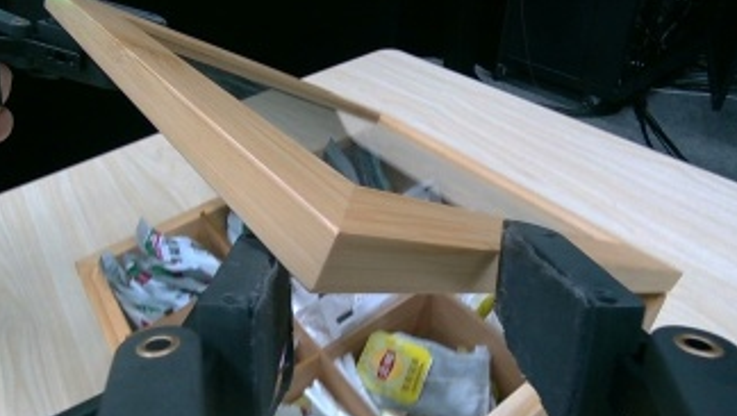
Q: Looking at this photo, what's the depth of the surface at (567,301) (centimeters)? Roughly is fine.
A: 7 centimeters
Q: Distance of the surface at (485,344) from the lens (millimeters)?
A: 236 millimeters
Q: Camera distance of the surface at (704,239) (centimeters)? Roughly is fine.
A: 37 centimeters
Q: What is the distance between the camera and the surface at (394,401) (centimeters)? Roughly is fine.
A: 22 centimeters
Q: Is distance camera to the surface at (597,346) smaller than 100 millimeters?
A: yes
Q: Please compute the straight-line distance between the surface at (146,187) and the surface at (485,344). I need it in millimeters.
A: 374 millimeters
